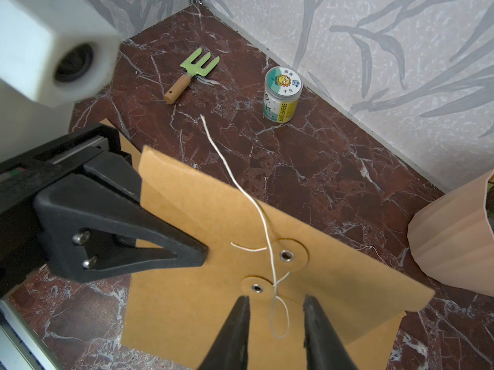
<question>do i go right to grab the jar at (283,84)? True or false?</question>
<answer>True</answer>
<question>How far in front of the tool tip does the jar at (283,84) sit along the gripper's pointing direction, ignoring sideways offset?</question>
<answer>433 millimeters more.</answer>
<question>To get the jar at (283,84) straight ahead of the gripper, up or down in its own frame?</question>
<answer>The gripper should go up.</answer>
